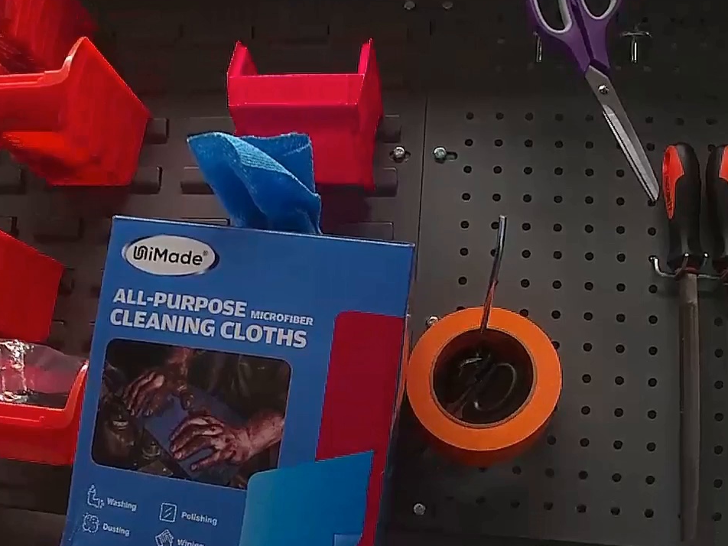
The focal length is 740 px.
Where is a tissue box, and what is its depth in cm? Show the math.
Pixel: (238, 407)
Opposite edges: (81, 411), (387, 460)
Span in pixels = sqrt((387 - 81)^2 + (460 - 411)^2) = 310 px
True span ≈ 17.9 cm
Depth = focal length * true span / span in pixels = 740 * 17.9 / 310 = 42.7 cm
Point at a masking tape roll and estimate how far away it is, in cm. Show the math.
Pixel: (469, 443)
Opposite edges: (441, 318), (528, 445)
Span in pixels = sqrt((528 - 441)^2 + (445 - 318)^2) = 154 px
True span ≈ 11.6 cm
Depth = focal length * true span / span in pixels = 740 * 11.6 / 154 = 55.7 cm
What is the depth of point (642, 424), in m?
0.564
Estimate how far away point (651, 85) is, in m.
0.613
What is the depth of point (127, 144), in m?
0.663
